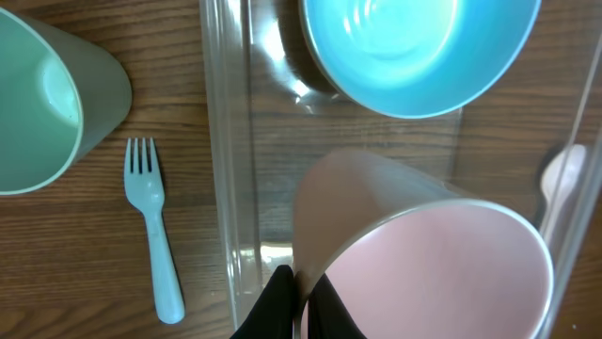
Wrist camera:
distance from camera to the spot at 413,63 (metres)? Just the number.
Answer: 0.20
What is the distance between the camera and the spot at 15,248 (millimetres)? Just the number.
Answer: 224
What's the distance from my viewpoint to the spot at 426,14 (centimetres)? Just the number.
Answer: 19
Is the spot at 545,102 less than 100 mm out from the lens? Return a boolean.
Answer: False
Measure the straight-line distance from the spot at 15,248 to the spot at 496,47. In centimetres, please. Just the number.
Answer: 35
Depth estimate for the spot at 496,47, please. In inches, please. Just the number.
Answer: 7
